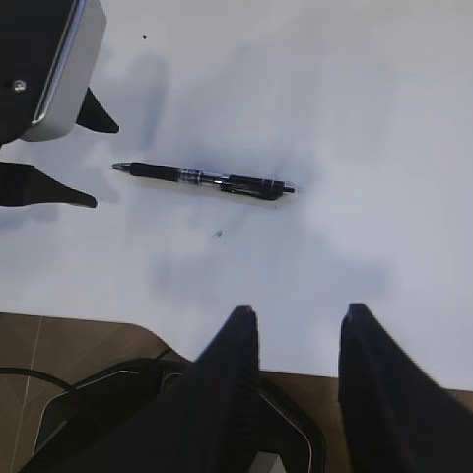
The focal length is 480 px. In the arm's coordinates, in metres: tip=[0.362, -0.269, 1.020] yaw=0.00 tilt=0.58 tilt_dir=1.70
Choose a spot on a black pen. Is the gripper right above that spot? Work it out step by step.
Black pen: at (266, 189)
Spot straight below the gripper: (317, 298)
Error right in the image ≈ -0.038 m
Error up in the image ≈ 0.083 m
Image right, in the arm's axes = (cos(yaw), sin(yaw)) = (cos(0.00), sin(0.00)) = (1.000, 0.000)
Image up, in the arm's axes = (-sin(yaw), cos(yaw)) = (0.000, 1.000)
Move = error right · image right + error up · image up = -0.038 · (1.000, 0.000) + 0.083 · (0.000, 1.000) = (-0.038, 0.083) m
New position = tip + move = (0.362, -0.269) + (-0.038, 0.083) = (0.324, -0.186) m
Length of the move = √((-0.038)² + 0.083²) = 0.091 m
Lined up (within 0.02 m)? 0.091 ≥ 0.02, so no
